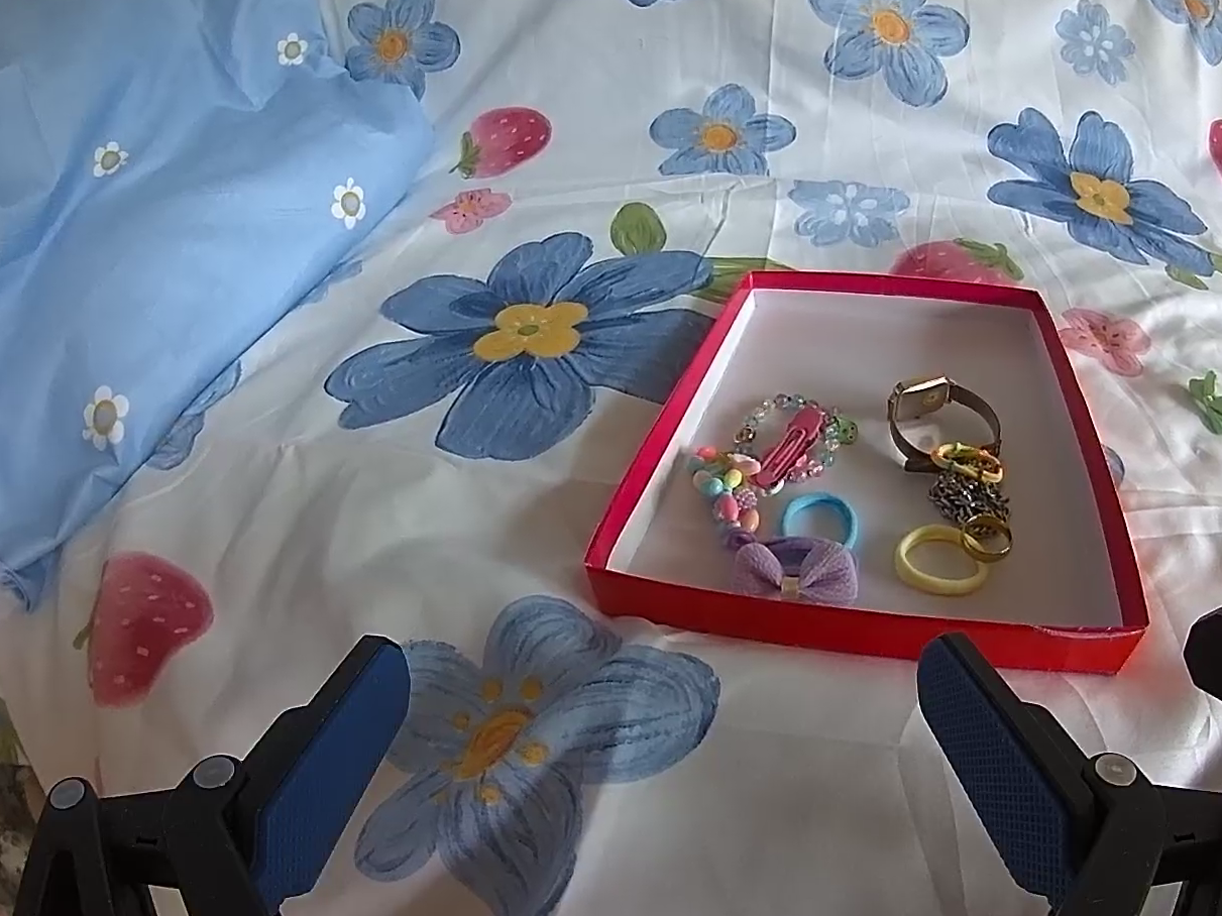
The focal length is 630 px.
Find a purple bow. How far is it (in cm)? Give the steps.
Pixel: (823, 570)
Edges: (733, 562), (856, 574)
Span in the image = √((856 - 733)² + (574 - 562)²) = 124 px
Real span ≈ 4.7 cm
Distance = focal length · real span / span in the image = 630 · 4.7 / 124 = 23.9 cm
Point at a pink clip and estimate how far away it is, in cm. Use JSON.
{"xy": [806, 424], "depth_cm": 30.8}
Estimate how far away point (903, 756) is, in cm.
16.0
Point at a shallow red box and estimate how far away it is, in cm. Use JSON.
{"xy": [835, 337], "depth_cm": 39.5}
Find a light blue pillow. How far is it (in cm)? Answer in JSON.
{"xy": [229, 141], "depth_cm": 46.4}
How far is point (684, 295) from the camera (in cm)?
44.2
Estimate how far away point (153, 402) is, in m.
0.35
